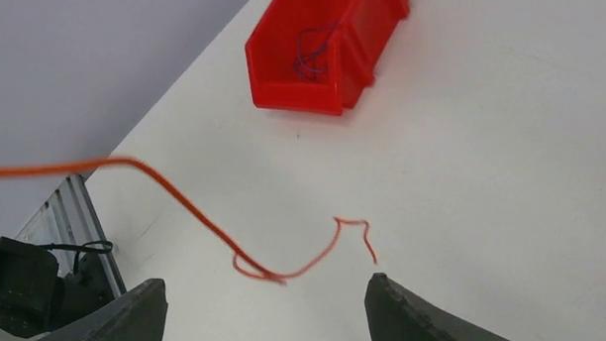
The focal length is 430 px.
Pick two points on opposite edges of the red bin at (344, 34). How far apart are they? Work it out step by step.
Real span ≈ 13.9 cm
Opposite edges: (247, 53), (380, 53)
Span in pixels = 380 - 247 = 133 px
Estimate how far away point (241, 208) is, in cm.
46.7
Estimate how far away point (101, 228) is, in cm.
60.5
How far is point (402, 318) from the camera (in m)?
0.111
